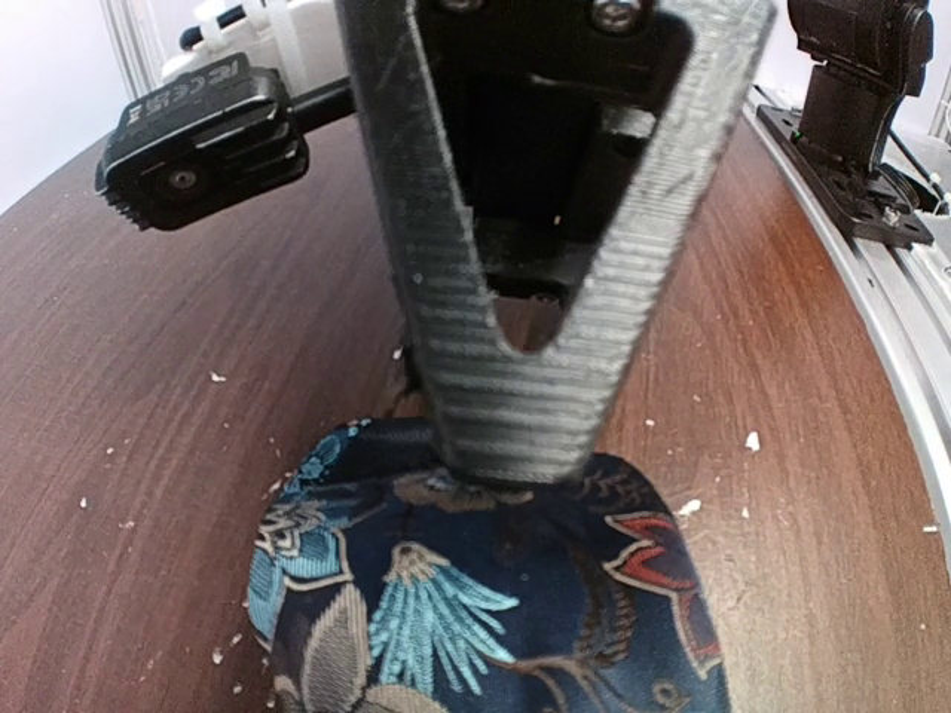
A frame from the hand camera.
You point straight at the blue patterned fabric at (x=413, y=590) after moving 0.9 cm left and 4.5 cm up.
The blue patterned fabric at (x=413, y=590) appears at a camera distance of 4.9 cm.
